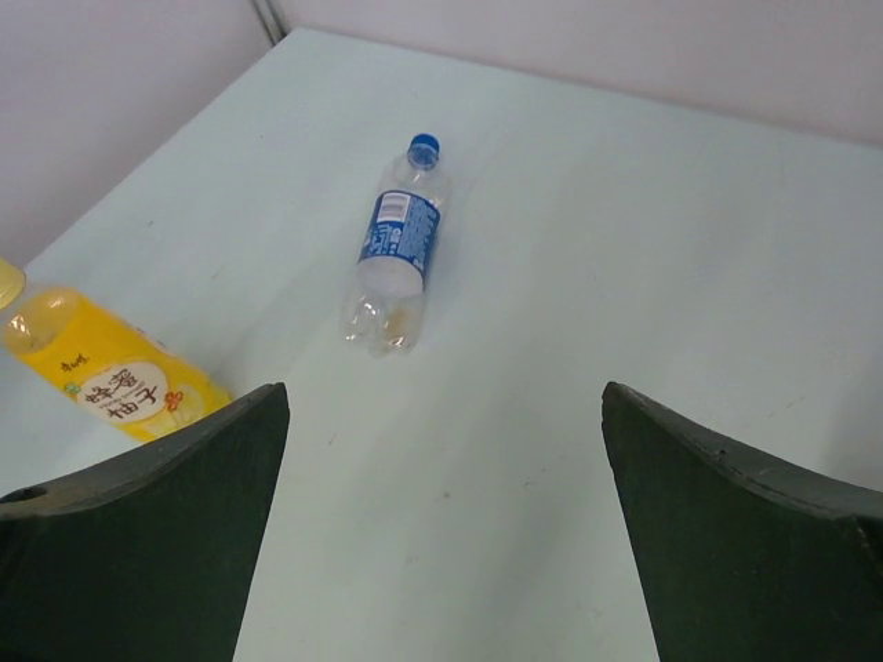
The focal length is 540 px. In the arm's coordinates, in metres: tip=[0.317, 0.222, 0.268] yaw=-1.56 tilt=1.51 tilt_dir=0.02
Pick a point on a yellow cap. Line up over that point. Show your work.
Yellow cap: pixel (14, 279)
Spot straight below the gripper: (527, 577)
Error right in the picture ~ -0.245 m
Error up in the picture ~ 0.118 m
Picture right, in the arm's axes = (cos(yaw), sin(yaw)) = (cos(-1.56), sin(-1.56)) = (0.011, -1.000)
Picture up, in the arm's axes = (-sin(yaw), cos(yaw)) = (1.000, 0.011)
Move = error right * picture right + error up * picture up = -0.245 * (0.011, -1.000) + 0.118 * (1.000, 0.011) = (0.115, 0.246) m
Goal = tip + move = (0.317, 0.222) + (0.115, 0.246) = (0.432, 0.468) m
Length of the move = sqrt(0.115**2 + 0.246**2) = 0.272 m
Already lined up (within 0.02 m)? 0.272 >= 0.02, so no
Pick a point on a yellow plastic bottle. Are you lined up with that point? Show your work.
Yellow plastic bottle: pixel (90, 355)
Spot straight below the gripper: (527, 577)
Error right in the picture ~ -0.240 m
Error up in the picture ~ 0.104 m
Picture right, in the arm's axes = (cos(yaw), sin(yaw)) = (cos(-1.56), sin(-1.56)) = (0.011, -1.000)
Picture up, in the arm's axes = (-sin(yaw), cos(yaw)) = (1.000, 0.011)
Move = error right * picture right + error up * picture up = -0.240 * (0.011, -1.000) + 0.104 * (1.000, 0.011) = (0.101, 0.241) m
Goal = tip + move = (0.317, 0.222) + (0.101, 0.241) = (0.418, 0.463) m
Length of the move = sqrt(0.101**2 + 0.241**2) = 0.261 m
Lined up (within 0.02 m)? 0.261 >= 0.02, so no
